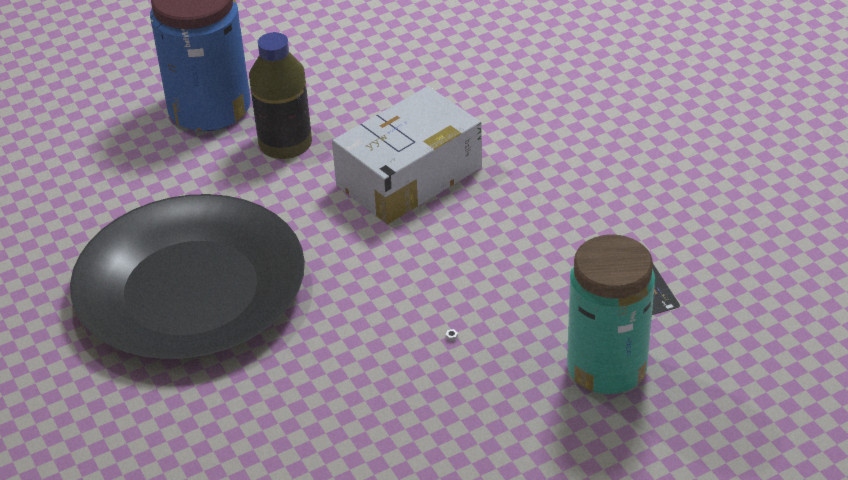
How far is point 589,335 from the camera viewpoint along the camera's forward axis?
4.491ft

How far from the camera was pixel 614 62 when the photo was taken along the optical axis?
176.4 centimetres

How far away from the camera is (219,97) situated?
5.482 ft

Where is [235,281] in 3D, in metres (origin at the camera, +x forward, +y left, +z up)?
(1.532, 0.178, -0.039)

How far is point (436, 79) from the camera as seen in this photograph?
1753 mm

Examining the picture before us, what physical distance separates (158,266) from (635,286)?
482 mm

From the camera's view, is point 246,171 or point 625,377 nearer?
point 625,377

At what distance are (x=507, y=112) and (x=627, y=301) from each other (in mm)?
422

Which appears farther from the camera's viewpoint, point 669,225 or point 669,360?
point 669,225

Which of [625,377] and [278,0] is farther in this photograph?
[278,0]

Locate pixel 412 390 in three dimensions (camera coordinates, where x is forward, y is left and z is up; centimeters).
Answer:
(143.0, 1.0, -13.3)

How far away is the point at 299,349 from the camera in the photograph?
147.1cm

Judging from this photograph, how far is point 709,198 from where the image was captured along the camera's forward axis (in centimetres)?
159.8

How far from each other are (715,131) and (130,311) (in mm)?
624

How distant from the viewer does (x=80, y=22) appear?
1.854 meters

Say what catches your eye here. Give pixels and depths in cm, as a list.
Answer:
- plate (187, 276): 153.9 cm
- bottle (279, 99): 161.3 cm

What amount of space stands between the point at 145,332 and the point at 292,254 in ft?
0.514

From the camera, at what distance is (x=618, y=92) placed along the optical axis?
1725mm
